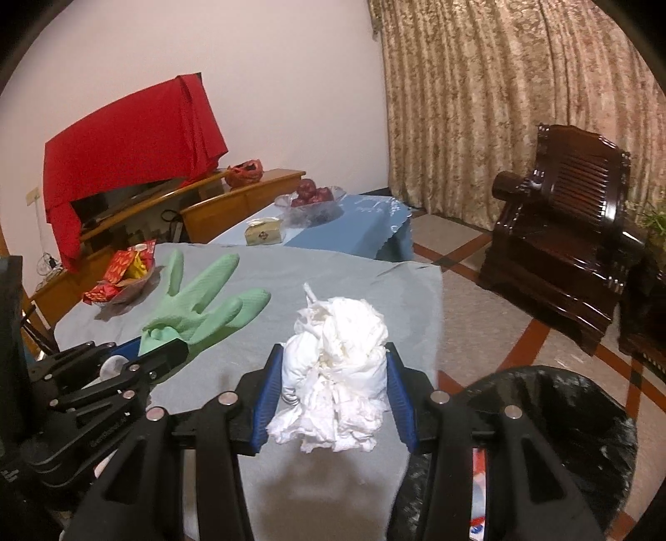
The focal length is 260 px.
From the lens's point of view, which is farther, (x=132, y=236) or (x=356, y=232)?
(x=132, y=236)

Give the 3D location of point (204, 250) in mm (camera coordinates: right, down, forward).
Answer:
(-451, -117, 813)

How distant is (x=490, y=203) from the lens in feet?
5.77

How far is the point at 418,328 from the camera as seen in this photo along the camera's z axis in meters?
0.40

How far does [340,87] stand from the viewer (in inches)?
70.59

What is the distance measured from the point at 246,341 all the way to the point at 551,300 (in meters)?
1.25

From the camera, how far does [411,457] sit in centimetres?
21.7

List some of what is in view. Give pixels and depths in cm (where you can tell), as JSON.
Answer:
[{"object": "dark wooden armchair", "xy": [562, 250]}, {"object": "black-bagged bin", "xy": [562, 395]}, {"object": "glove", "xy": [208, 300], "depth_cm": 19.0}, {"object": "crumpled white tissue wad", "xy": [346, 329], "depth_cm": 12.0}]

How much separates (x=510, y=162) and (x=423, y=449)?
215.9 cm

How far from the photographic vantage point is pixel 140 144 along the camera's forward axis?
0.98 m

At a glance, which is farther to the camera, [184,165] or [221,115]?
[221,115]

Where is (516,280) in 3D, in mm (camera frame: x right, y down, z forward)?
(909, -17, 1035)

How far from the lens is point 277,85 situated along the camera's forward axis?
151.4 centimetres

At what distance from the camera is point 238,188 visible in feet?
4.50

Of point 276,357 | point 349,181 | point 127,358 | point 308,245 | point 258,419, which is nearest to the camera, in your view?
point 258,419

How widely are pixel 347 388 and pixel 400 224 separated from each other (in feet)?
3.29

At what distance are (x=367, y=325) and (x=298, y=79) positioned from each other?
7.320 ft

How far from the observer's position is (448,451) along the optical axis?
0.169ft
